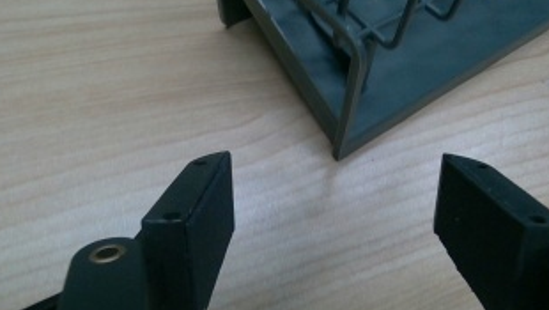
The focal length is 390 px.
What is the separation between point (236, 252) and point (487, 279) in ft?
0.280

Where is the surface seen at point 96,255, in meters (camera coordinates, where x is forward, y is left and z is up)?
(0.068, 0.031, -0.017)

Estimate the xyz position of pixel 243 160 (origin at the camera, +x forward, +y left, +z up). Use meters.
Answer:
(0.157, 0.012, -0.002)

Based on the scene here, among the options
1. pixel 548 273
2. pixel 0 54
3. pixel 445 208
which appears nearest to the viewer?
pixel 548 273

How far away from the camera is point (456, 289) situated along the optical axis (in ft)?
0.435

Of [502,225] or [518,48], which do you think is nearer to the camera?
[502,225]

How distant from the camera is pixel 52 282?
13.2 cm

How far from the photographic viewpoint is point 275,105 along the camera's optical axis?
0.561ft

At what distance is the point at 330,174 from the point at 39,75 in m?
0.134

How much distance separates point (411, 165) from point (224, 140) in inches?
3.10

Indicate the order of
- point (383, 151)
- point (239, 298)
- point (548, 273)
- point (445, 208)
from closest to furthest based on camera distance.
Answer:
point (548, 273)
point (445, 208)
point (239, 298)
point (383, 151)

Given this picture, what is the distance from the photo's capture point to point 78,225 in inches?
5.58

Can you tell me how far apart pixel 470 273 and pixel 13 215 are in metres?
0.150

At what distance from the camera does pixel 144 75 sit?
0.177 metres

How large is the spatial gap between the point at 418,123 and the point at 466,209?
9.1 cm

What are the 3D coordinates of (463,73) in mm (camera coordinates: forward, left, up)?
(166, -84, 36)

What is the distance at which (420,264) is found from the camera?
13.7 cm

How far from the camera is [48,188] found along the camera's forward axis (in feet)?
0.488

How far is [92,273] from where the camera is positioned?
0.063m

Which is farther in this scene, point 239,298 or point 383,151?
point 383,151

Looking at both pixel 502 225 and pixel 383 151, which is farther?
pixel 383 151

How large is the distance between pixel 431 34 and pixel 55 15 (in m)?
0.179

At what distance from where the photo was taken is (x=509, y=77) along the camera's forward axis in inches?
7.17
